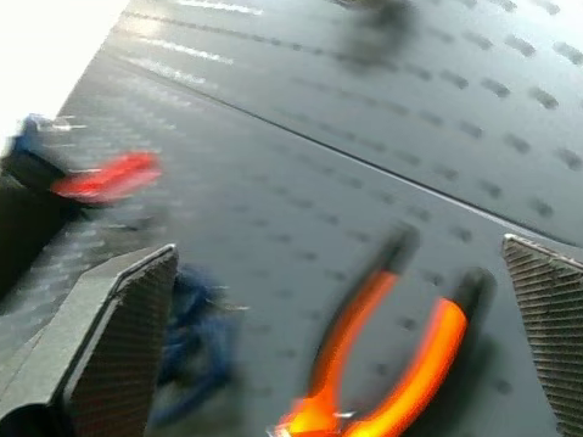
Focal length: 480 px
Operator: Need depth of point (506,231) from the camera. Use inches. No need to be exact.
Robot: 8 inches
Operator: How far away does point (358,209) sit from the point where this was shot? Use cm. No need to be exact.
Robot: 26 centimetres
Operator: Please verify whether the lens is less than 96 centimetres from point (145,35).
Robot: yes
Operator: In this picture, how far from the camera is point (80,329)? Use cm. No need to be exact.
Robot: 7 centimetres
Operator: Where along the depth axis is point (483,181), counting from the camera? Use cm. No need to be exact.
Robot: 22 centimetres
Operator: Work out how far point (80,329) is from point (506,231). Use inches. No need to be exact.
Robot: 7 inches
